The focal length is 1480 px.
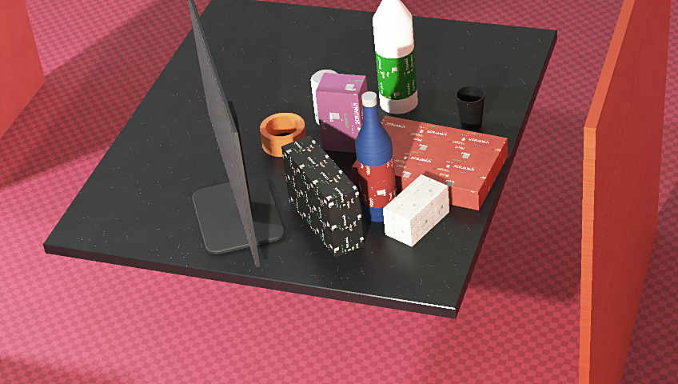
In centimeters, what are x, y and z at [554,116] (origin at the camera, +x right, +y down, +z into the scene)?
(63.5, -22.3, 435.3)

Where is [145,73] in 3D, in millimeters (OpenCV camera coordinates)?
(-619, -379, 4719)

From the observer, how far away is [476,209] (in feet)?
10.231

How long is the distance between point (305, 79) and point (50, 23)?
1.734 metres

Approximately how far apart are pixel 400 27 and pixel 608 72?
739mm

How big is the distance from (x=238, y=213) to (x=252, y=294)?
745 mm

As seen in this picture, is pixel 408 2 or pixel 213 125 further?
pixel 408 2

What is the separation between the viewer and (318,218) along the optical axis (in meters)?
3.045

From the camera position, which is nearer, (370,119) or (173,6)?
(370,119)

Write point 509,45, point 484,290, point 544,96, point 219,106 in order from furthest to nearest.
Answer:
point 544,96
point 484,290
point 509,45
point 219,106

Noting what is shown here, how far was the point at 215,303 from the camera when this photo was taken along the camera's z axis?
3.865 meters

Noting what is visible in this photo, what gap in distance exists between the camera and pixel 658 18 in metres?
3.252

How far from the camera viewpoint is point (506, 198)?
4.085 meters

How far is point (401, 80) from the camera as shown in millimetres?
3348

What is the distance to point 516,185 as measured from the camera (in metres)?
4.126

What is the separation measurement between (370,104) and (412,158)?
10.99 inches

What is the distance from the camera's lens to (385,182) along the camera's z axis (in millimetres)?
3056

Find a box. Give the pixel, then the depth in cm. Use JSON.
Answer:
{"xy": [323, 196], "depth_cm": 296.3}
